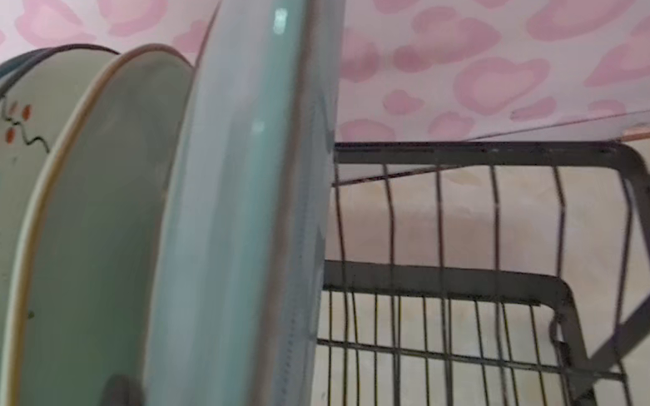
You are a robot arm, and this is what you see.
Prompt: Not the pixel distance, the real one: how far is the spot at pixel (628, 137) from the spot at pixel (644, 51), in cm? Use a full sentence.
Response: distance from the spot at pixel (628, 137) to the spot at pixel (644, 51) is roughly 7.5 cm

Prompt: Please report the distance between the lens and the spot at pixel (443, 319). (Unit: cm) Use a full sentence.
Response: From the viewpoint of this photo, the spot at pixel (443, 319) is 49.0 cm away.

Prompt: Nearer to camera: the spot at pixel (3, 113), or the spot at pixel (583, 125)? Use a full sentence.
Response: Of the spot at pixel (3, 113) and the spot at pixel (583, 125), the one in front from the camera's view is the spot at pixel (3, 113).

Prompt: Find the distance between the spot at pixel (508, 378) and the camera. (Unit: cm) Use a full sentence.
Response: The estimated depth of the spot at pixel (508, 378) from the camera is 49.0 cm.

